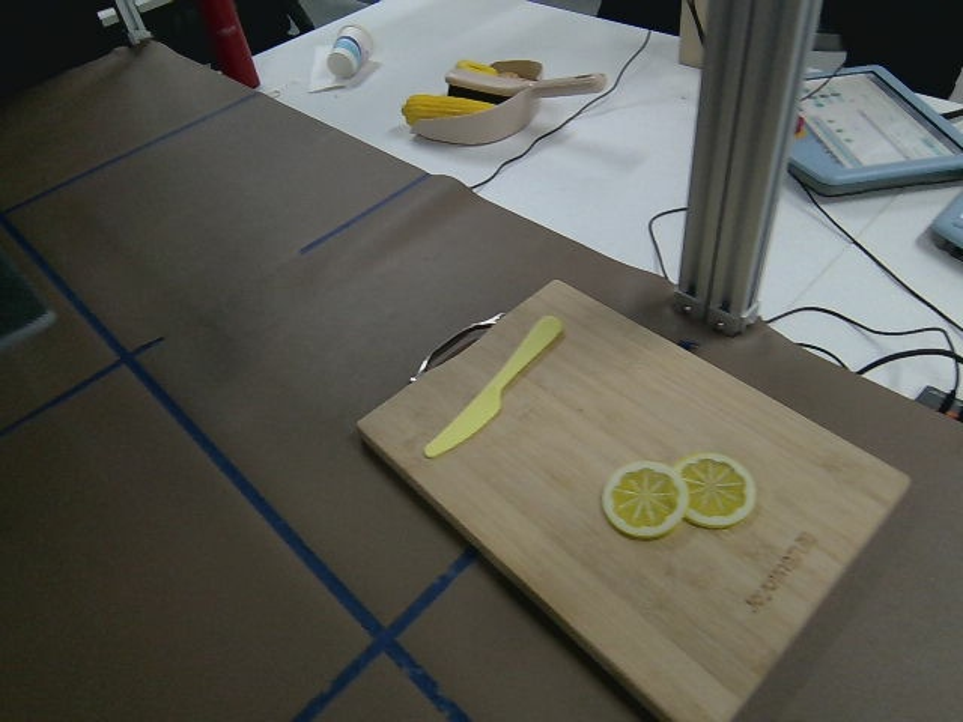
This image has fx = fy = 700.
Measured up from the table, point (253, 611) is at 0 inches.
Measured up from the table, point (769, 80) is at 9 inches.
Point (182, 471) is 0 inches above the table.
